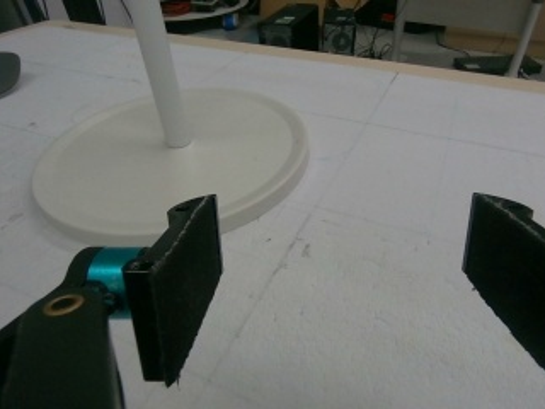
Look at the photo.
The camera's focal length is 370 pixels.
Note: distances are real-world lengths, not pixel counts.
distance from the spot at x=523, y=87 to the spot at x=24, y=154 is roughly 48.7 centimeters
Checking the spot at x=21, y=283 against the spot at x=24, y=154, the one with less depth is the spot at x=21, y=283.
Depth-wise, of the spot at x=12, y=215 and the spot at x=407, y=341, the nearer is the spot at x=407, y=341.
Between the spot at x=246, y=159 and the spot at x=523, y=87, the one closer to the camera is the spot at x=246, y=159.
The distance from the camera to the spot at x=217, y=358 is 17.3 centimeters.
